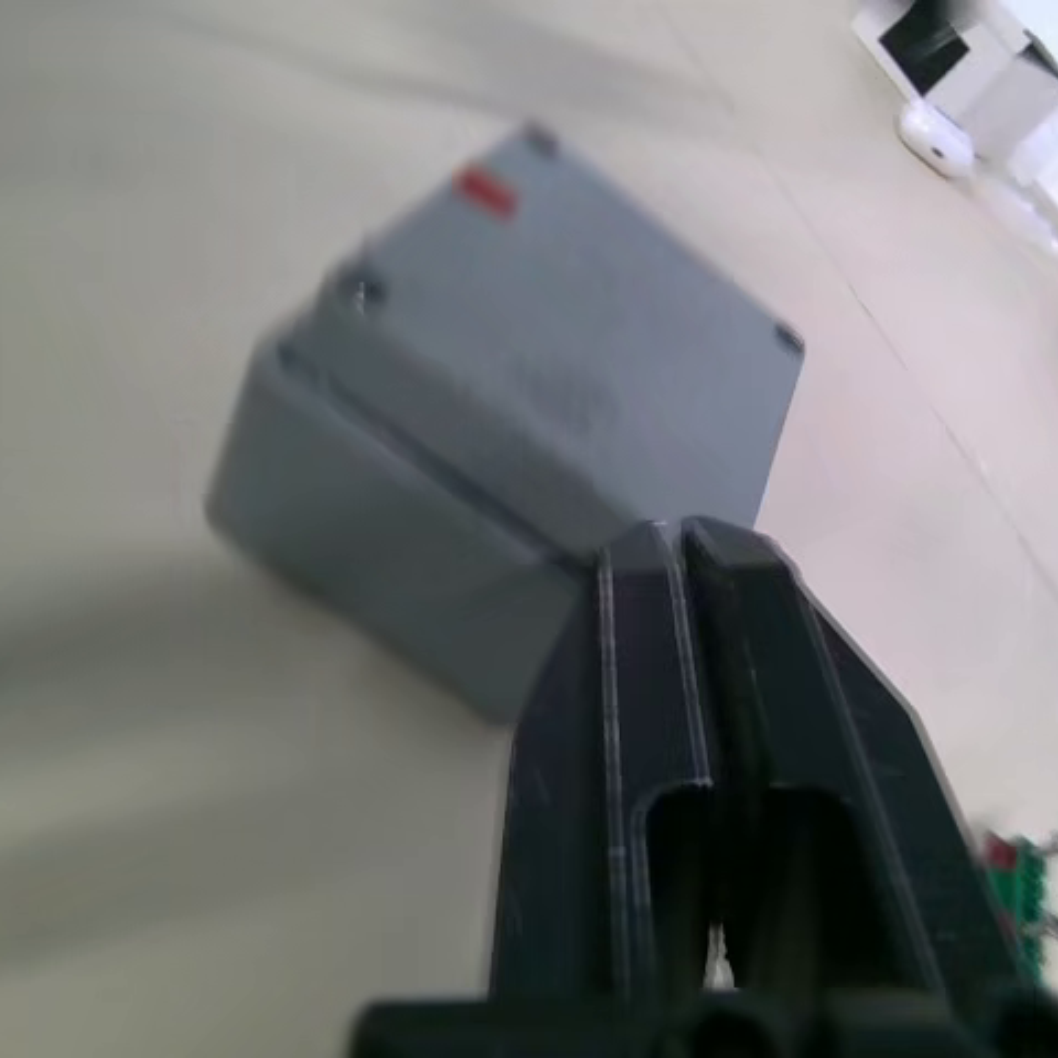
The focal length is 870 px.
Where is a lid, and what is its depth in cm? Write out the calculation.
Location: (552, 355)
Edges: (399, 221), (754, 511)
Size in pixels = √((754 - 399)² + (511 - 221)²) = 458 px
Real size ≈ 6.7 cm
Depth = focal length · real size / size in pixels = 870 · 6.7 / 458 = 12.7 cm
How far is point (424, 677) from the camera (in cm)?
14.3
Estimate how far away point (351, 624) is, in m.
0.14
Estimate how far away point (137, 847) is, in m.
0.11
